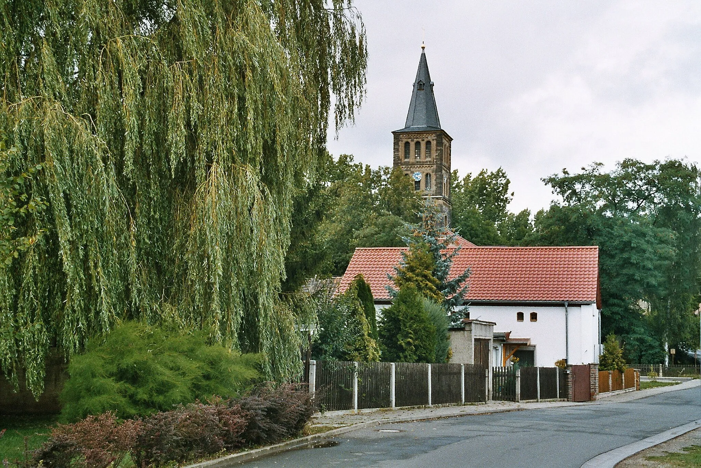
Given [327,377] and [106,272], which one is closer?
[106,272]

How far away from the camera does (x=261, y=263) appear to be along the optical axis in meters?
12.1

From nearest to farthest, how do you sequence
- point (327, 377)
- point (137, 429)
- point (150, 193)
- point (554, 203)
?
point (137, 429) → point (150, 193) → point (327, 377) → point (554, 203)

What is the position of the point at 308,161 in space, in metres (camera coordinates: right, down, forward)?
(-0.75, -1.30, 14.67)

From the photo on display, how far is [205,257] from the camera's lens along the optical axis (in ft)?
38.0

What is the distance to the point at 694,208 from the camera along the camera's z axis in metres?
59.6

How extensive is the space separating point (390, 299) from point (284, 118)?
26603 mm

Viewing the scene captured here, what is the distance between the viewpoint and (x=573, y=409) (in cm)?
2755

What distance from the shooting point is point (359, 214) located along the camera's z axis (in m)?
73.1

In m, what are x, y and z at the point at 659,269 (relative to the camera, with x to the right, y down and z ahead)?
(21.04, 2.43, 55.38)

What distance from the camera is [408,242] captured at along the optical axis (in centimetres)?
3456

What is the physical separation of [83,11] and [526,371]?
24.4 metres

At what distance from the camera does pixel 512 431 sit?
17.7 metres

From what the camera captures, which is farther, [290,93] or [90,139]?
[290,93]

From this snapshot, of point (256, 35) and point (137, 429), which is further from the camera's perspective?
point (256, 35)

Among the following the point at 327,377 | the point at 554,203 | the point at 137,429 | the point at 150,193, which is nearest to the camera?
the point at 137,429

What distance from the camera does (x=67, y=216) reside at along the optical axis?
10.5 meters

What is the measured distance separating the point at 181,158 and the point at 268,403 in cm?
412

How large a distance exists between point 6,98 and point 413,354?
17757mm

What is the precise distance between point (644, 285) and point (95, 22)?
4918 centimetres

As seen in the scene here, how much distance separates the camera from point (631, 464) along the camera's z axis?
483 inches

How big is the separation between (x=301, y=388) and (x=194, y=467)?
18.5ft

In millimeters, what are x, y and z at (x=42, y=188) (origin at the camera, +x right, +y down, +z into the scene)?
(-3890, -574, 10297)
